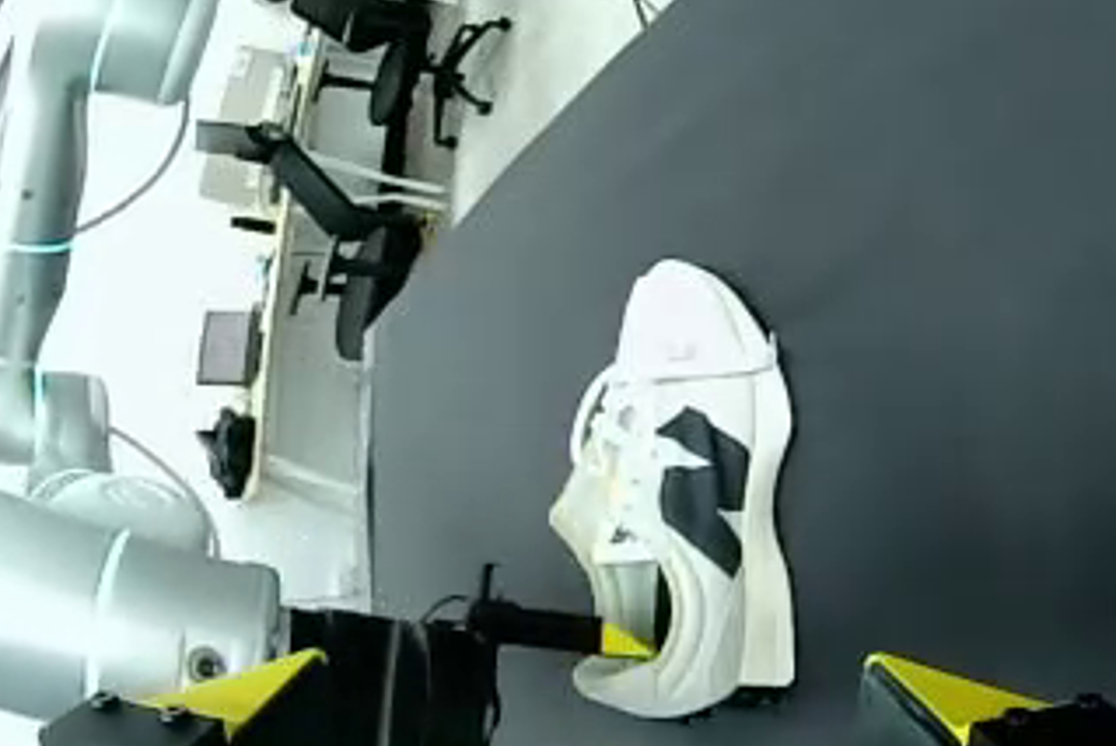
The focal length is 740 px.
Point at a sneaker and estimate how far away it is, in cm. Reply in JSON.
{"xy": [662, 513], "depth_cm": 40.3}
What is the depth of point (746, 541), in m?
0.421
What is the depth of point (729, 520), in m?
0.418
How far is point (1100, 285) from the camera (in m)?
0.283
